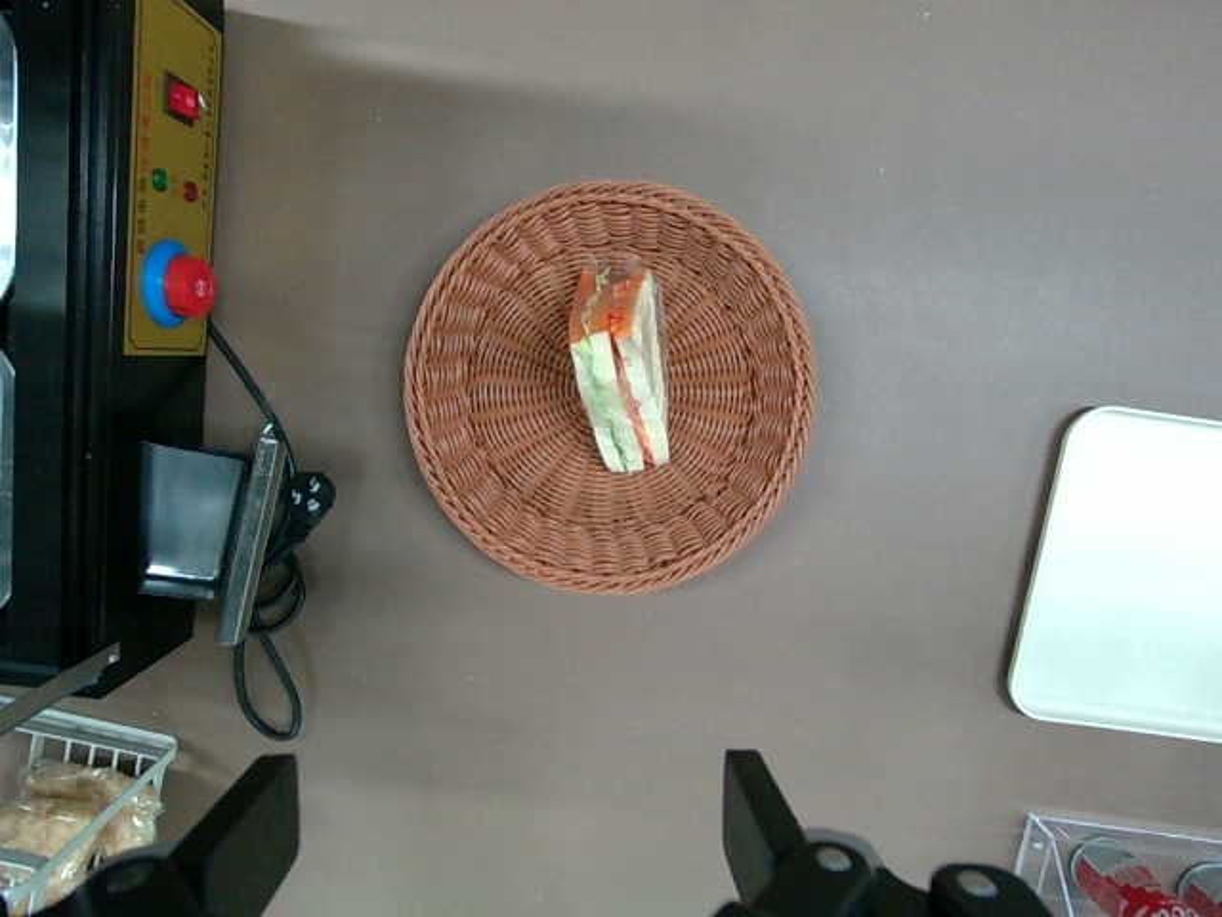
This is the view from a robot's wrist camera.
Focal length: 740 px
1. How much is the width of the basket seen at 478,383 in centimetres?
Approximately 29.0 centimeters
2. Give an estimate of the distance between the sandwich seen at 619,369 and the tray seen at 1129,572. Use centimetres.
Approximately 46.0 centimeters
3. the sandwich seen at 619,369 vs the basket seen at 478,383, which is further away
The basket
